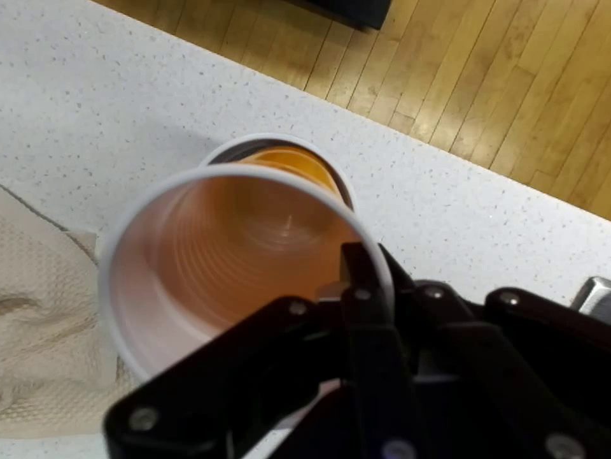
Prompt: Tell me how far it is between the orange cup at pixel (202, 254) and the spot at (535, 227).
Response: 288 millimeters

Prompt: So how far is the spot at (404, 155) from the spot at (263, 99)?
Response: 115 millimeters

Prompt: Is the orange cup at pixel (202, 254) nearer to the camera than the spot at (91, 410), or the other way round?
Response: the orange cup at pixel (202, 254)

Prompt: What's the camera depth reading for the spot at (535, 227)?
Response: 379 millimeters

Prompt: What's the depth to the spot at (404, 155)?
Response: 363 millimeters

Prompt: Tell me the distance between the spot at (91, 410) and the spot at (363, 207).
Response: 278 millimeters

